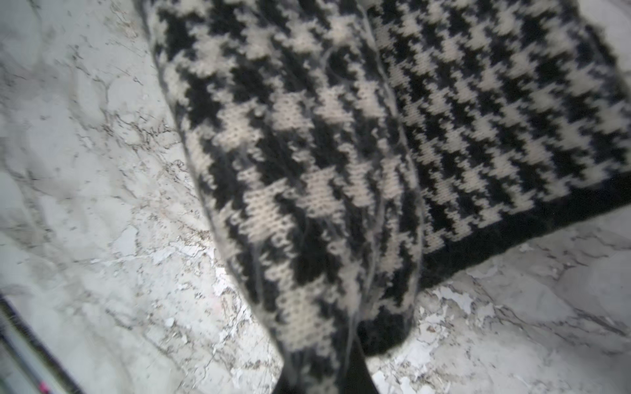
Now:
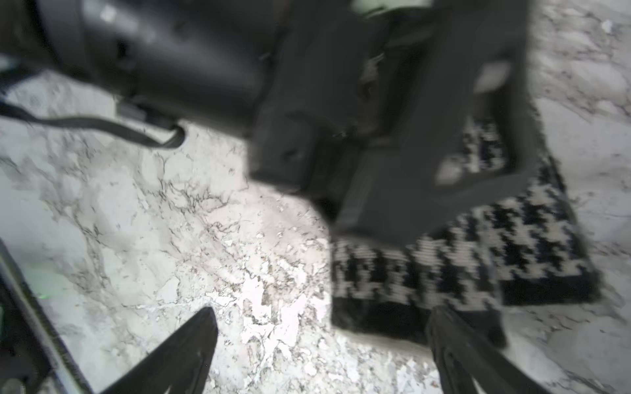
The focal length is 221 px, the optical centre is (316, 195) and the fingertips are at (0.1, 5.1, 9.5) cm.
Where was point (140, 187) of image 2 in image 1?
[79, 121]
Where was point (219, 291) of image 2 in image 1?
[185, 240]
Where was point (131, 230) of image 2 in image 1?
[74, 174]
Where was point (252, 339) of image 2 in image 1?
[226, 290]
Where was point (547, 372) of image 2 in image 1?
[555, 311]
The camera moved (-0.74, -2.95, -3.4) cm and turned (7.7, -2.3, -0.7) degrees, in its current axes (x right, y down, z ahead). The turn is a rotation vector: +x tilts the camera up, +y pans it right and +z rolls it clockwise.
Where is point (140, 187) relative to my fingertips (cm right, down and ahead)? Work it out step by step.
Same point in image 1: (79, 121)
Lens distortion: small, but non-square pixels can throw off triangulation
Estimated depth ~ 25.3 cm
Right of the camera ~ -20.3 cm
Down from the camera ~ -0.9 cm
From the fingertips = (right, down, depth) - fingertips = (-20.3, -0.9, 25.3) - (0.1, 5.1, 9.5) = (-20.4, -6.0, 15.8) cm
Between the fingers? no
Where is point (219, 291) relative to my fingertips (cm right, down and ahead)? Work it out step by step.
Same point in image 1: (185, 240)
Lens distortion: small
With the camera's turn undone = (185, 240) rotated by (-7.7, 2.3, 0.7) degrees = (192, 269)
Parallax in x = 192 - 219 = -27 px
Pixels from centre = 192 - 316 = -124 px
Depth = (focal length * move right - pixels from centre * move ahead) / parallax = (221 * (-0.74) - (-124) * (-3.4)) / (-27) = (-163.54 - 421.6) / (-27) = -585.14 / (-27) = 21.7 cm
Right of the camera ~ -9.6 cm
Down from the camera ~ 8.8 cm
From the fingertips = (right, down, depth) - fingertips = (-9.6, 8.8, 21.7) - (0.1, 5.1, 9.5) = (-9.7, 3.7, 12.2) cm
Between the fingers? no
